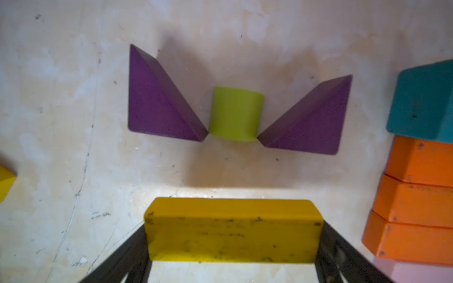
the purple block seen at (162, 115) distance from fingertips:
7 cm
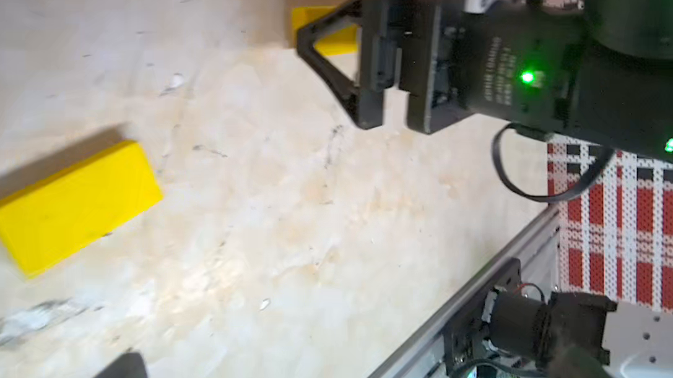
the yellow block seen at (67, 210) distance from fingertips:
14 cm
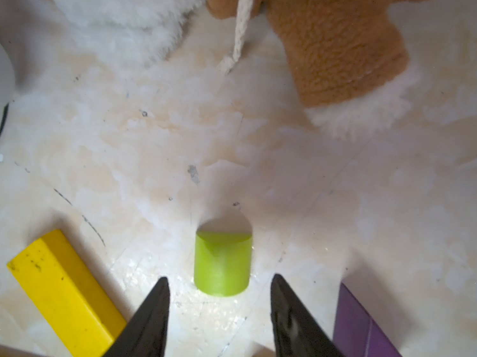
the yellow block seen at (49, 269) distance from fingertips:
11 cm
